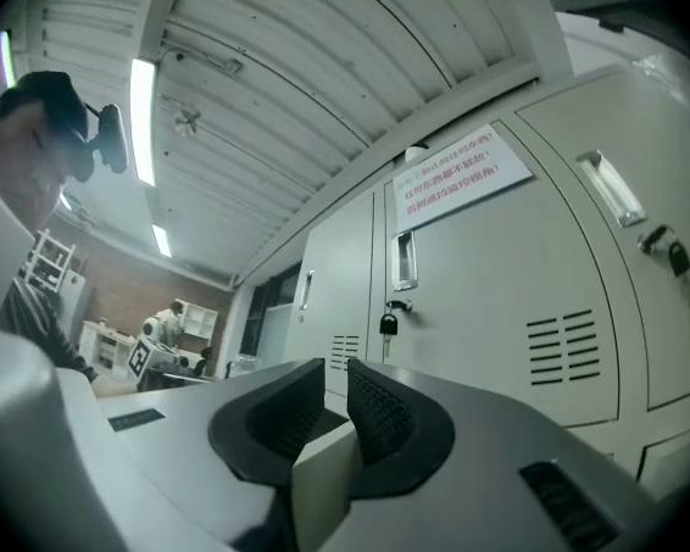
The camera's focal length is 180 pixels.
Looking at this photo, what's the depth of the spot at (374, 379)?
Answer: ~8.3 cm
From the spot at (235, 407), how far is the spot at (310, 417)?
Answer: ~5.0 cm
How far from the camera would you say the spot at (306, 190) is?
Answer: ~176.9 cm
